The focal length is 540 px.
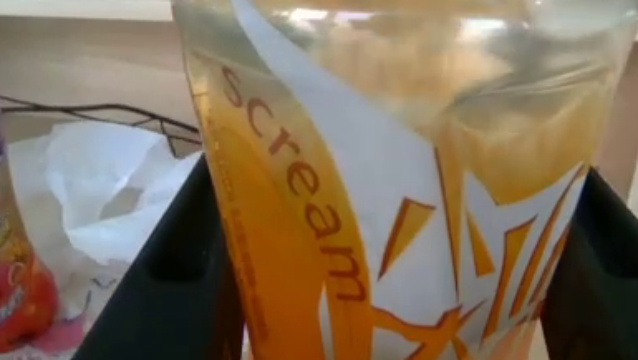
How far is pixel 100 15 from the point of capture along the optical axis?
0.479 meters

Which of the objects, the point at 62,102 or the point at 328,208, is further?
the point at 62,102

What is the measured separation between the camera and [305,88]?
6.2 centimetres

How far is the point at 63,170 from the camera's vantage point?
13.00 inches

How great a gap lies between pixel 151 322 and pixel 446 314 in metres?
0.041

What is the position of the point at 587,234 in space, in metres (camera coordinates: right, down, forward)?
(0.045, 0.009, 0.090)

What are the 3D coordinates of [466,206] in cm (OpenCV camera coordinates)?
(1.9, 0.3, 6.8)

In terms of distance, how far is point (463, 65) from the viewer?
60 mm

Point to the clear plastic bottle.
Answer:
(396, 223)

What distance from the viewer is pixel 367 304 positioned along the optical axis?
0.251ft

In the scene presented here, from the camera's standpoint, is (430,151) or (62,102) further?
(62,102)

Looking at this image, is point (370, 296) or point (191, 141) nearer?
point (370, 296)

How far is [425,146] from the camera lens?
0.063m

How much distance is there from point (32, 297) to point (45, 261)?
0.059 metres

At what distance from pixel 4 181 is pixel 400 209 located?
324 mm

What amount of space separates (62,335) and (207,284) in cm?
33.5

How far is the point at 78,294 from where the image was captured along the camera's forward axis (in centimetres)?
39.4

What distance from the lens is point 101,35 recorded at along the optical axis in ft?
2.010
